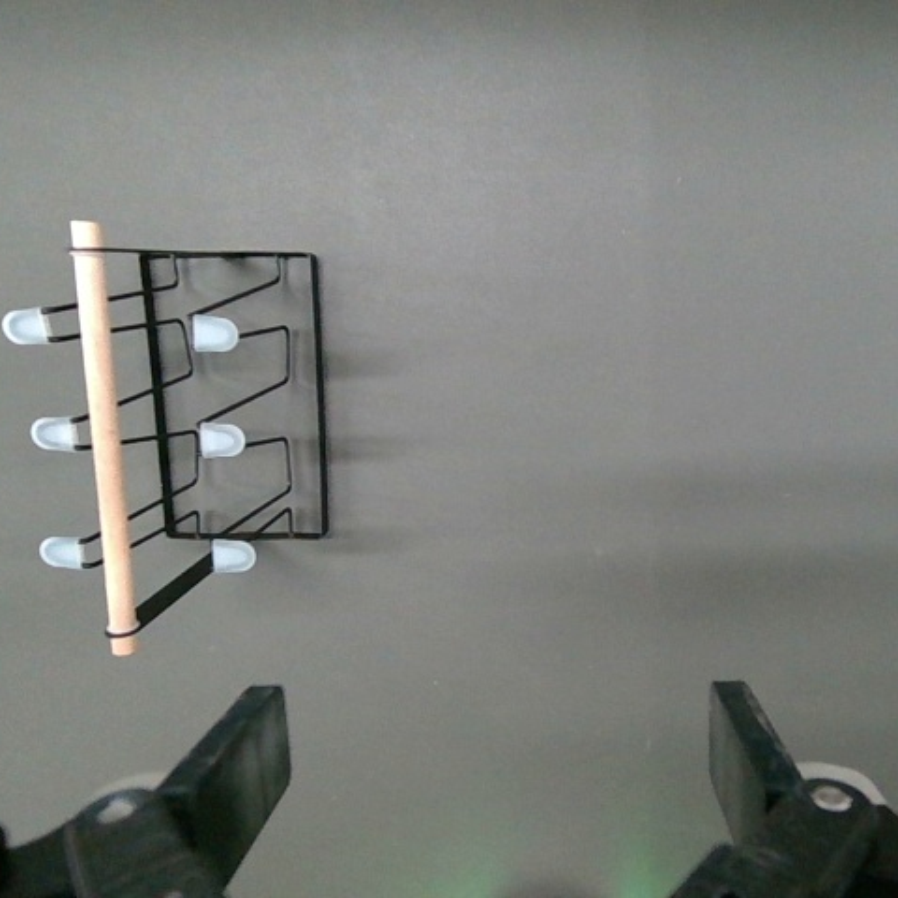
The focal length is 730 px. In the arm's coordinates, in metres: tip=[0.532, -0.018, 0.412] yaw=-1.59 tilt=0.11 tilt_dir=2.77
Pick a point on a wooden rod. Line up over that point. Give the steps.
Wooden rod: at (85, 232)
Going straight down, the gripper lands at: (554, 433)
Offset right in the image ≈ -0.238 m
Offset up in the image ≈ 0.139 m
Image right, in the arm's axes = (cos(yaw), sin(yaw)) = (cos(-1.59), sin(-1.59)) = (-0.019, -1.000)
Image up, in the arm's axes = (-sin(yaw), cos(yaw)) = (1.000, -0.019)
Move = offset right · image right + offset up · image up = -0.238 · (-0.019, -1.000) + 0.139 · (1.000, -0.019) = (0.144, 0.235) m
New position = tip + move = (0.532, -0.018) + (0.144, 0.235) = (0.676, 0.217) m
Length of the move = √(0.144² + 0.235²) = 0.276 m
Lined up before moving (within 0.02 m)? 0.276 ≥ 0.02, so no
